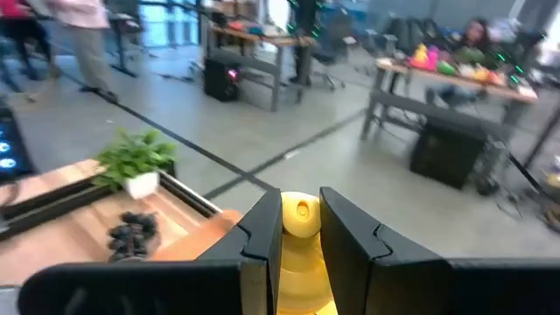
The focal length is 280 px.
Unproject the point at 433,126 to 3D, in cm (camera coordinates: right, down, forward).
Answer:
(127.2, -23.6, 233.0)

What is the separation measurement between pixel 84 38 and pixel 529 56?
4.363m

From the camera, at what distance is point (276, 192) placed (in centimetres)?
10.0

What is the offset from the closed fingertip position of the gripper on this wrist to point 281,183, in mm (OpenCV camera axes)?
(9, 203, 2140)

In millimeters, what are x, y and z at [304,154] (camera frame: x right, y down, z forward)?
(237, -6, 2691)

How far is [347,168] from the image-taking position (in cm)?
255.2

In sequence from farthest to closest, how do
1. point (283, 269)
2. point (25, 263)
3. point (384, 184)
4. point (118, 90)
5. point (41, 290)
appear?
point (118, 90) > point (384, 184) > point (25, 263) > point (283, 269) > point (41, 290)

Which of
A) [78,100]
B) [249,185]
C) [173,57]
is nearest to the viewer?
[249,185]

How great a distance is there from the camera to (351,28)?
13.249 feet

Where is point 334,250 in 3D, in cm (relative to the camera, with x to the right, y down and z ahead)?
(1.6, 2.8, 8.3)

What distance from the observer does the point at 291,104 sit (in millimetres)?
3823

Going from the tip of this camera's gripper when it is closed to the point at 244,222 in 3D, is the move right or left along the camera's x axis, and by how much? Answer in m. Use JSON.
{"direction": "left", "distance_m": 0.020}

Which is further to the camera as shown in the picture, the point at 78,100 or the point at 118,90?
the point at 118,90

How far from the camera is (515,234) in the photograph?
203.3 cm

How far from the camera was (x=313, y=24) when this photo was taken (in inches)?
148.21

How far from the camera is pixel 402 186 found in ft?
7.861

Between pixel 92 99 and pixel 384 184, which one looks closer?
pixel 384 184

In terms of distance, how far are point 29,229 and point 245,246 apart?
683 millimetres

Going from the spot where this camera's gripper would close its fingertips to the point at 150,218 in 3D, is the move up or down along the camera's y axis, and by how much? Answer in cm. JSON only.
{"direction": "down", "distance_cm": 10.4}

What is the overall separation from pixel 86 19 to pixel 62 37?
0.965 m

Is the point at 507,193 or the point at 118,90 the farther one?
the point at 118,90

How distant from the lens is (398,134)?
3.291 metres

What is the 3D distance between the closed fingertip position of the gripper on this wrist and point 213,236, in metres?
0.477

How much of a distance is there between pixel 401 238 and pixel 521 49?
327.2 cm

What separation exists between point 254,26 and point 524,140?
133.82 inches

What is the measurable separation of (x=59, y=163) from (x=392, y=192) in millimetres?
2636

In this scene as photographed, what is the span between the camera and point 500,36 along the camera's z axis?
2.561 metres
